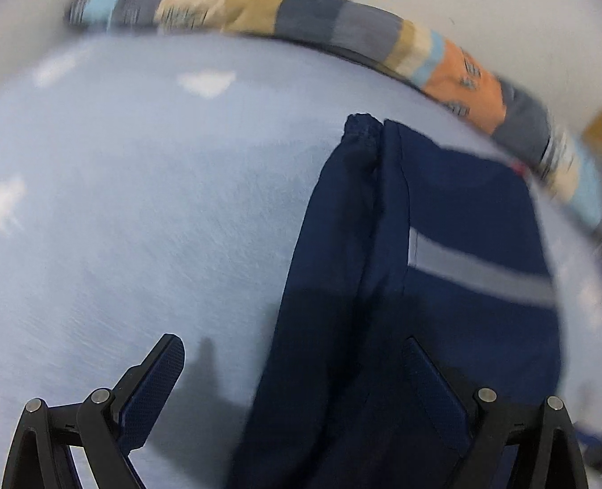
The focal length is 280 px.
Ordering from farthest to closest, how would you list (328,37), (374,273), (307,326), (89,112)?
(328,37) > (89,112) > (374,273) > (307,326)

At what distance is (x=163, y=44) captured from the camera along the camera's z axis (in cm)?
36.4

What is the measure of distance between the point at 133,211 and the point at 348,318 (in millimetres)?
161

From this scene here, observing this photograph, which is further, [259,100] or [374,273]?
[259,100]

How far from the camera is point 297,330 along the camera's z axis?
0.375 feet

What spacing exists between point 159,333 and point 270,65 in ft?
1.297

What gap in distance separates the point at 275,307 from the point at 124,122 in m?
0.244

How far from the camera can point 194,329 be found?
0.141 m

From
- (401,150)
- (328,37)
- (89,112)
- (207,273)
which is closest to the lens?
(207,273)

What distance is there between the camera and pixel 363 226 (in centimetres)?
14.9

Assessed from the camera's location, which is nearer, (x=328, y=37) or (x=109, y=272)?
(x=109, y=272)

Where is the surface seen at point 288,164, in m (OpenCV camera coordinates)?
(-0.011, -0.068, 0.229)

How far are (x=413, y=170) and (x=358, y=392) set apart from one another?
151mm

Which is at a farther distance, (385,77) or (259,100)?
(385,77)

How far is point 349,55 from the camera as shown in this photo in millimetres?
429

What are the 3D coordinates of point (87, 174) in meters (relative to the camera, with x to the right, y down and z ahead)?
(-0.181, -0.063, 0.178)

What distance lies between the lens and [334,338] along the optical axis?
0.115 metres

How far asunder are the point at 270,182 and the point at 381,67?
405 millimetres

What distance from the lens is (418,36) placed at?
375mm

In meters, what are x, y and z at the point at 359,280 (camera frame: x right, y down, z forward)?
(0.029, 0.018, 0.135)

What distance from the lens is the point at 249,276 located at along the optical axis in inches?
6.57

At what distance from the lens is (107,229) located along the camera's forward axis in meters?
0.158

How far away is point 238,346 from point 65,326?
4.45 inches
